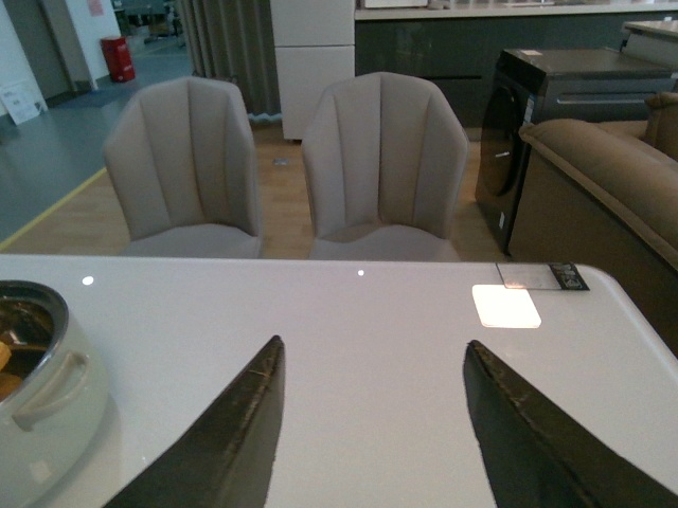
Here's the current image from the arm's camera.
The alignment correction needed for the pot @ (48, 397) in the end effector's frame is 26.3 cm left and 21.8 cm down.
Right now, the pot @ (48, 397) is 38.5 cm from the gripper tips.
